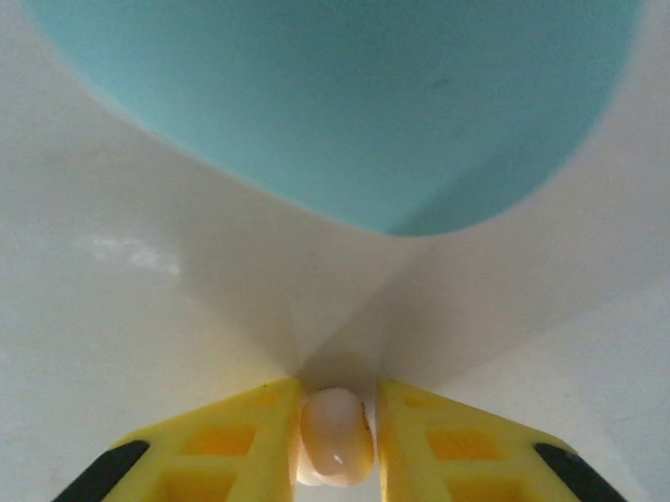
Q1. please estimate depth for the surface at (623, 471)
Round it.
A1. 12 centimetres

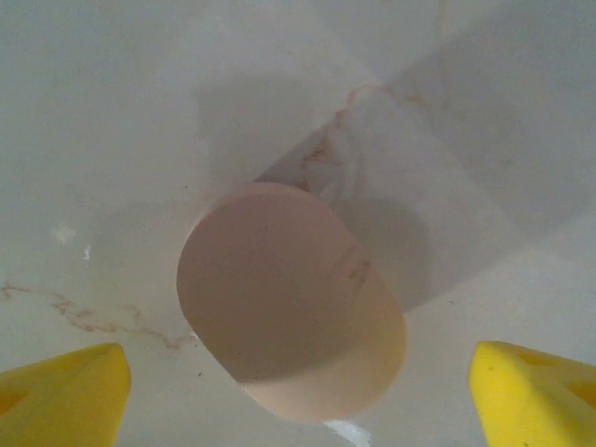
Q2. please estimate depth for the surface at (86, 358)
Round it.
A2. 8 centimetres

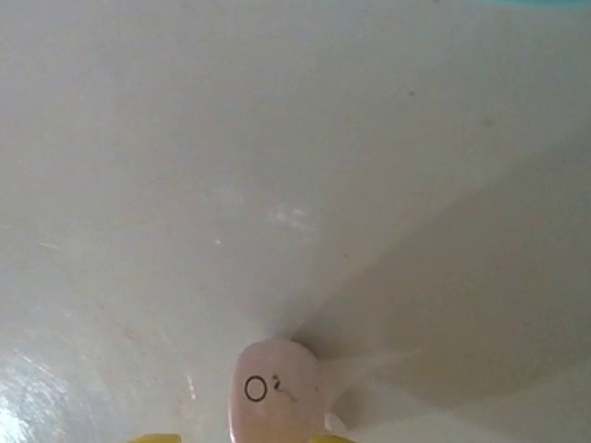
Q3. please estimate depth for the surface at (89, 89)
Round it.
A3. 10 centimetres

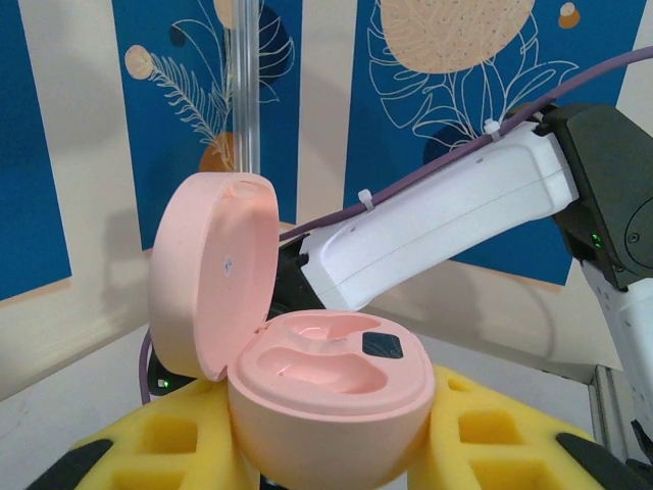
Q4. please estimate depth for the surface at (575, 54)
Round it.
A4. 58 centimetres

